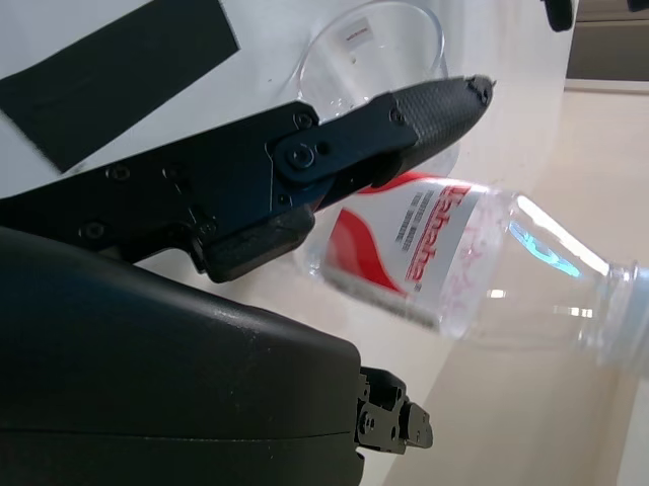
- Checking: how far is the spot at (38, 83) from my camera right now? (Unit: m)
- 0.122 meters
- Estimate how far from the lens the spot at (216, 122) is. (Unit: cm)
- 17.5 centimeters
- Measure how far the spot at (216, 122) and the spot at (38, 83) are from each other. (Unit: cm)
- 6.6 centimeters
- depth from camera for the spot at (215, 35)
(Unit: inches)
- 6.4 inches
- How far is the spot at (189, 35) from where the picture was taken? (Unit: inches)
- 6.1 inches
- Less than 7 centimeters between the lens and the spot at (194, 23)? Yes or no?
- no
